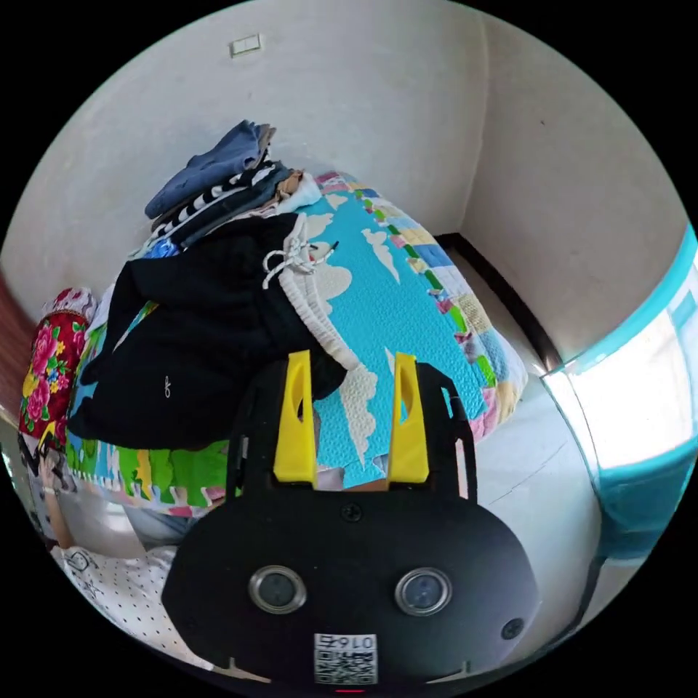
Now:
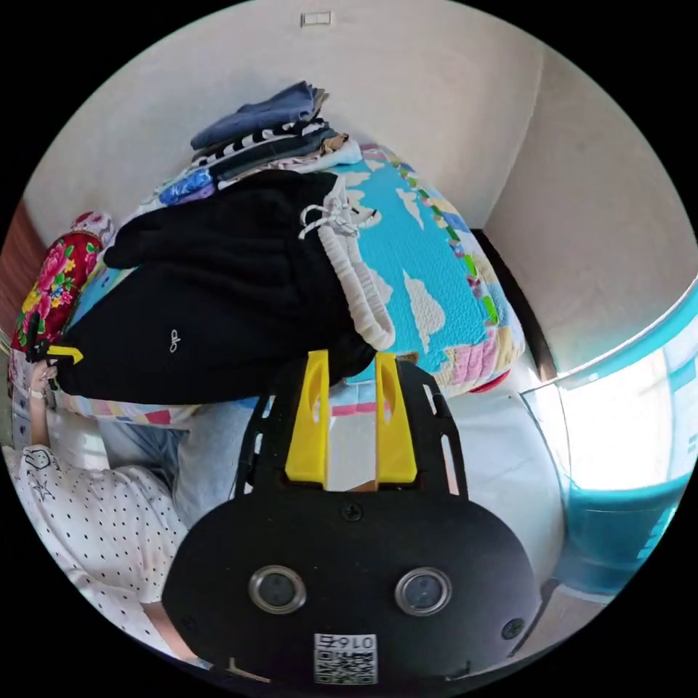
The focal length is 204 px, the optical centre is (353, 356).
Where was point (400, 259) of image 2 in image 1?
[379, 335]
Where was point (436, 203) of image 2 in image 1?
[409, 236]
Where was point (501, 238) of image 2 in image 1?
[481, 238]
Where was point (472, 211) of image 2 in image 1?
[446, 217]
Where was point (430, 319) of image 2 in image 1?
hidden
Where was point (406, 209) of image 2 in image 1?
[376, 257]
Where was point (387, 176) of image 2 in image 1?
[351, 213]
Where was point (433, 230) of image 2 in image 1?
[411, 280]
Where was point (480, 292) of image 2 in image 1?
[471, 352]
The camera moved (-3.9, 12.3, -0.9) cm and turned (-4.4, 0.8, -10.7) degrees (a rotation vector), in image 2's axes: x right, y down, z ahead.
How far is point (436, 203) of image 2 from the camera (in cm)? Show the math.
In image 1: (409, 236)
Lens distortion: too large to triangulate
Depth by eye ≈ 44.6 cm
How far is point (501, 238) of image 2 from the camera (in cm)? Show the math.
In image 1: (481, 238)
Lens distortion: too large to triangulate
Depth by eye ≈ 125.3 cm
